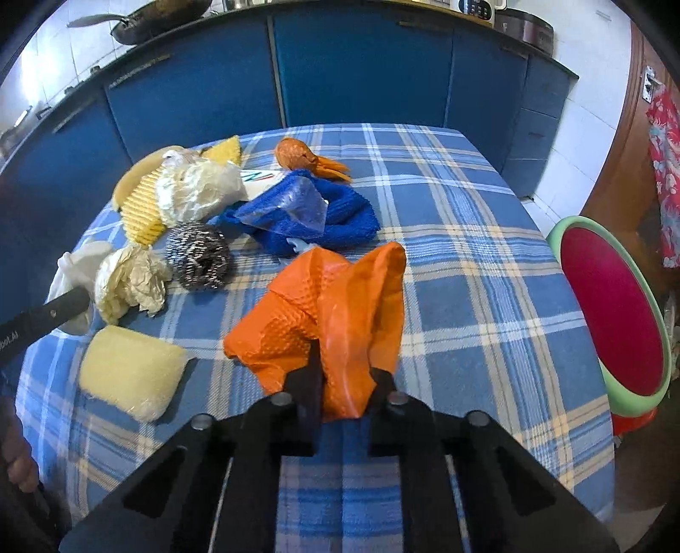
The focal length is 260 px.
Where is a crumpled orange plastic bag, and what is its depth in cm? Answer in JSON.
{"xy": [335, 306], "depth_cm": 9.6}
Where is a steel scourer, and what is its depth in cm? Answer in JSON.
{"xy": [197, 255], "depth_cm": 13.9}
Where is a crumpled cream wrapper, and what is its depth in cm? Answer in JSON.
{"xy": [131, 280], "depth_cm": 13.6}
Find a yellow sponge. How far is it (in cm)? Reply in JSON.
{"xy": [131, 374], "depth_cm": 10.3}
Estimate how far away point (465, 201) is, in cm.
20.5
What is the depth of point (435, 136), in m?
0.303
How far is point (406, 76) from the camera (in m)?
0.490
